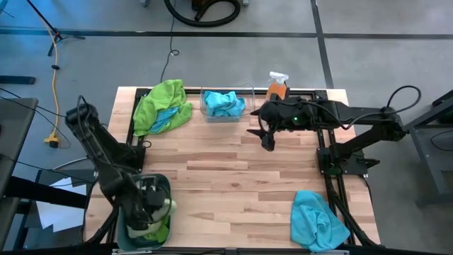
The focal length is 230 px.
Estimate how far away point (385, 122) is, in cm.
63.0
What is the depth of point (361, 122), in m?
0.626
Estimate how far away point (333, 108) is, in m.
0.600
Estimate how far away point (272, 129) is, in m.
0.696
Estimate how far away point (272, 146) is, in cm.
68.1
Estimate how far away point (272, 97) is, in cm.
71.3
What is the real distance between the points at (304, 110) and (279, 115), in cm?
9.7
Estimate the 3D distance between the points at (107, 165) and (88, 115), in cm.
16.4
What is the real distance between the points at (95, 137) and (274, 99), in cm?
54.8
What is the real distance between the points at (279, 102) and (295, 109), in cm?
15.9
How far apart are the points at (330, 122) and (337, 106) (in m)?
0.050
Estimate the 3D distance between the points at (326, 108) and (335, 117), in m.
0.032
